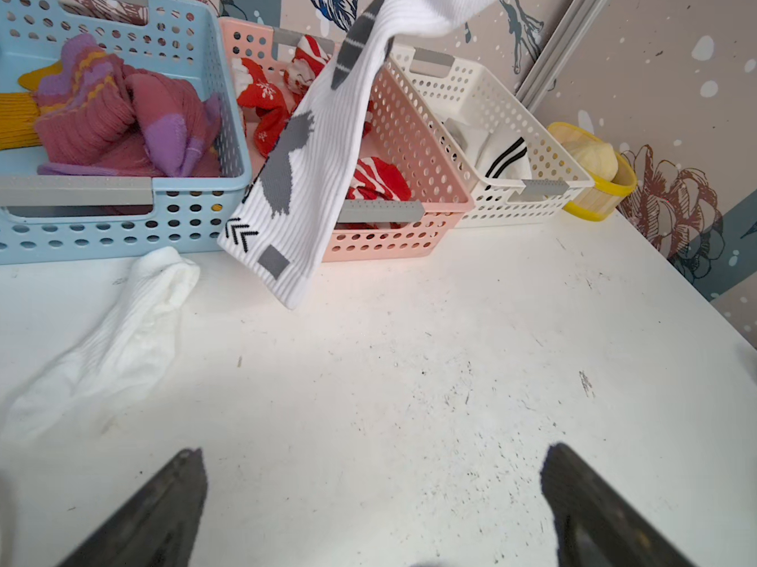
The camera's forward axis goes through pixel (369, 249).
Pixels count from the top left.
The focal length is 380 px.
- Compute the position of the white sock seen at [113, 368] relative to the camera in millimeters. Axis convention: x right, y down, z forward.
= (-155, 70, 231)
